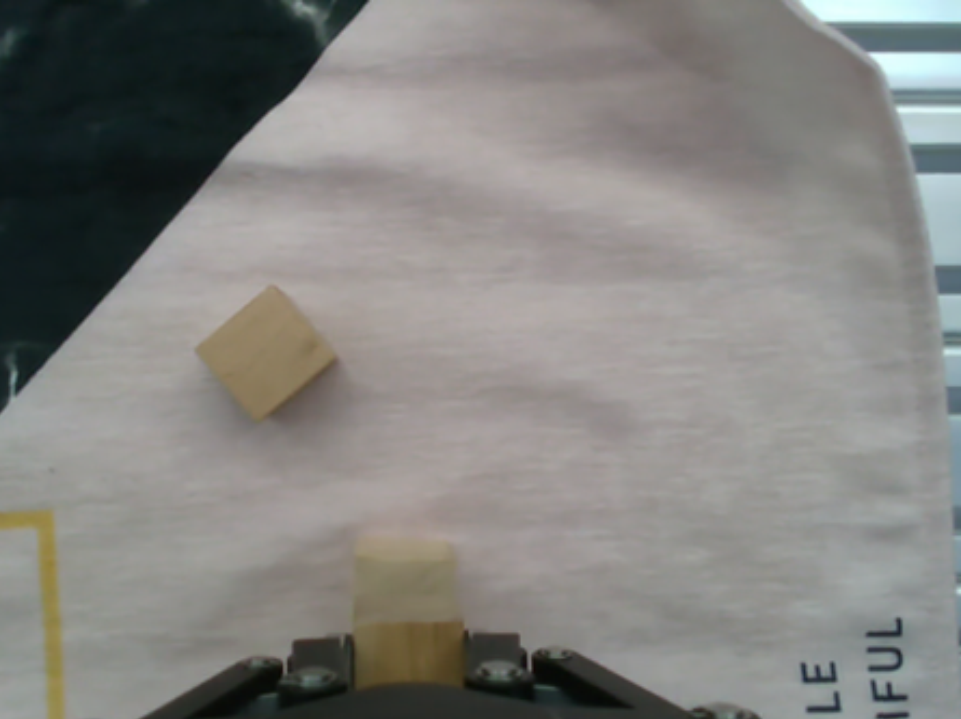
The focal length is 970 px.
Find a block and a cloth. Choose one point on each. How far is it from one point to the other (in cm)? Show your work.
Block: at (266, 353), depth ~ 28.7 cm
Cloth: at (569, 195), depth ~ 31.6 cm
Offset in the image plane ~ 10.7 cm
Depth offset = 31.6 - 28.7 = 2.9 cm
Total distance = sqrt(offset in the image plane**2 + depth offset**2) = sqrt(10.7**2 + 2.9**2) = 11.1 cm
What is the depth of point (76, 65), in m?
0.312
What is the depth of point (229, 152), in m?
0.314
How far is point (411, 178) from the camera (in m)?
0.315
